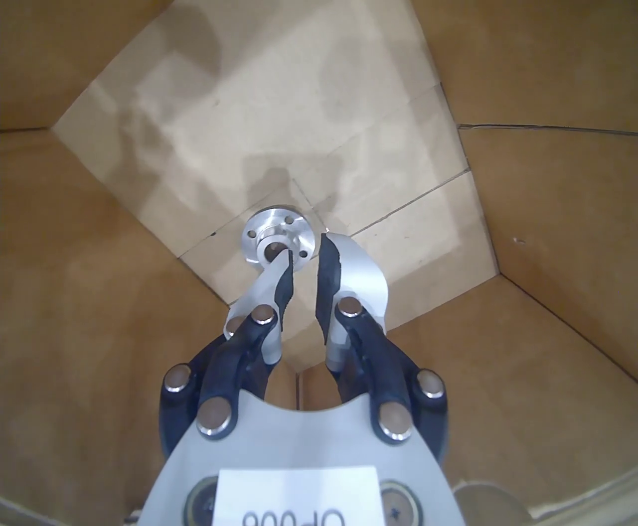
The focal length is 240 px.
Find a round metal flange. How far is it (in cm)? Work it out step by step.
Position in the image: (275, 229)
Edge pixels: (242, 236), (315, 240)
Size in the image = √((315 − 242)² + (240 − 236)²) = 73 px
True size ≈ 5.4 cm
Distance = focal length × true size / size in the image = 240 × 5.4 / 73 = 17.8 cm
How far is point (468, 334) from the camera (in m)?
0.183
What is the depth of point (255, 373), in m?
0.078
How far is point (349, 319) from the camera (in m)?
0.085
